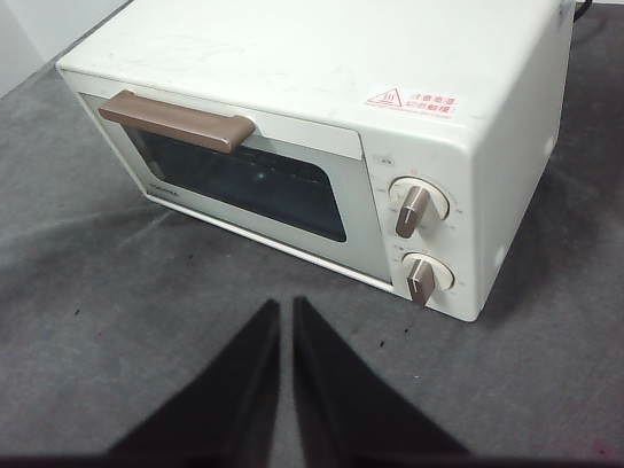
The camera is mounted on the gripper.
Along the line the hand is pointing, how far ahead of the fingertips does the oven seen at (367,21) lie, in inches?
10.7
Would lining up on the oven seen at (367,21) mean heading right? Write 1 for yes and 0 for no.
1
